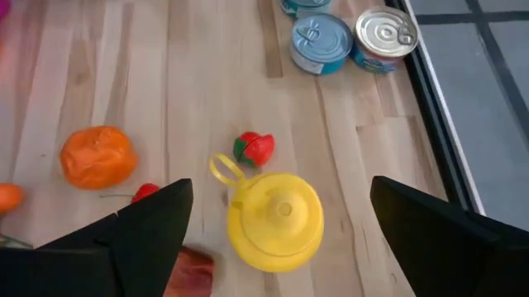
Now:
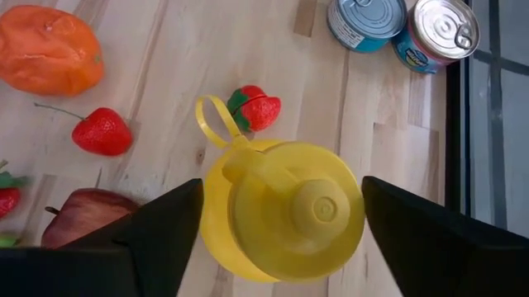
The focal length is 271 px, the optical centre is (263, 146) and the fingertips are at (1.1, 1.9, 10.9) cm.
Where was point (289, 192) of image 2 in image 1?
[265, 206]
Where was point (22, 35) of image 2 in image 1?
[82, 153]
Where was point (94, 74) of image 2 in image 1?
[132, 162]
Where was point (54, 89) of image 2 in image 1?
[109, 182]
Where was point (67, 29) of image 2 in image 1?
[107, 138]
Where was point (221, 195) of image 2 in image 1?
[236, 220]
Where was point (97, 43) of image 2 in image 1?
[128, 139]
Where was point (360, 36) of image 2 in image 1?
[320, 64]
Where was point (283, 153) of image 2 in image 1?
[261, 184]
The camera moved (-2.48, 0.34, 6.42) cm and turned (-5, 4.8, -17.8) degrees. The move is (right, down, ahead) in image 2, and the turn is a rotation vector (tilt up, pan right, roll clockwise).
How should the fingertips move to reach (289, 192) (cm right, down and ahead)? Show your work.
In image 1: (265, 206)
Lens distortion: small
Corrected for the turn = (265, 206) rotated by (5, -4.8, 17.8) degrees = (228, 177)
Disparity in x = 228 - 289 = -61 px
Pixels from centre = 228 - 263 = -35 px
Depth = (focal length * move right - pixels from centre * move ahead) / disparity = (271 * (-2.48) - (-35) * 6.42) / (-61) = (-672.08 - (-224.7)) / (-61) = -447.38 / (-61) = 7.3 cm
Right of the camera = (x - centre x) * depth / focal length = (289 - 263) * 7.3 / 271 = 0.7 cm
Down from the camera = (y - centre y) * depth / focal length = (192 - 146) * 7.3 / 271 = 1.2 cm
From the fingertips = (right, down, depth) - fingertips = (0.7, 1.2, 7.3) - (1.1, 1.9, 10.9) = (-0.4, -0.7, -3.6) cm
Would the fingertips close on that exact spot? no
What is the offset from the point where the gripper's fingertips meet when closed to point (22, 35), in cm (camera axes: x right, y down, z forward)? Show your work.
In image 1: (82, 153)
Lens distortion: small
Corrected for the turn = (82, 153) rotated by (5, -4.8, 17.8) degrees = (56, 66)
Disparity in x = 56 - 22 = 34 px
Pixels from centre = 56 - 263 = -207 px
Depth = (focal length * move right - pixels from centre * move ahead) / disparity = (271 * (-2.48) - (-207) * 6.42) / 34 = (-672.08 - (-1328.94)) / 34 = 656.86 / 34 = 19.3 cm
Right of the camera ~ -17.4 cm
Down from the camera ~ -8.1 cm
From the fingertips = (right, down, depth) - fingertips = (-17.4, -8.1, 19.3) - (1.1, 1.9, 10.9) = (-18.5, -10.0, 8.4) cm
Would the fingertips close on that exact spot? no
